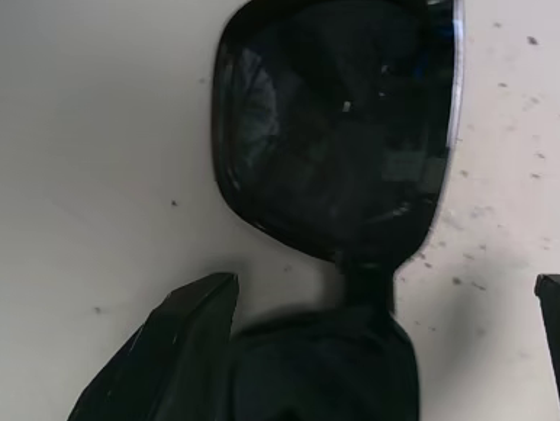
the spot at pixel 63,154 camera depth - 12.5 cm
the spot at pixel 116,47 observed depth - 12.2 cm
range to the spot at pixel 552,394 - 16.8 cm
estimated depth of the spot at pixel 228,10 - 12.3 cm
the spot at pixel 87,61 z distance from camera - 12.1 cm
